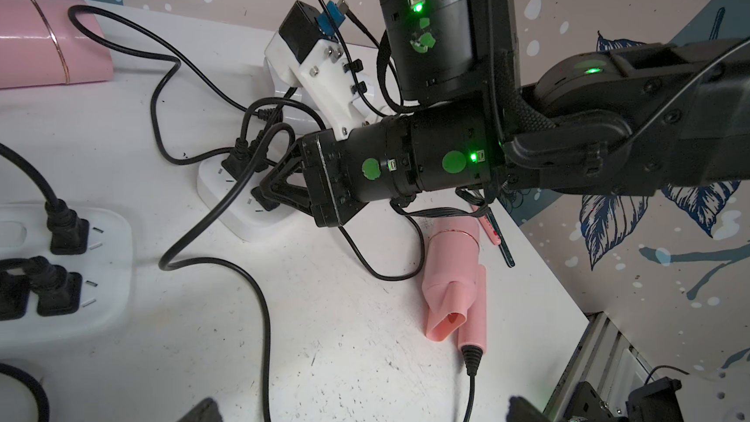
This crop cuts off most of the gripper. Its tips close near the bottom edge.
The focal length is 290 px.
the black plug at (68,227) offset from fingertips - left: 19.6 cm / up: 0.9 cm / forward: 11.8 cm
the pink blow dryer at (454,273) horizontal offset from tool tip - right: 10.8 cm
the pink blow dryer at (454,273) approach depth from the jaw tips - 22.7 cm
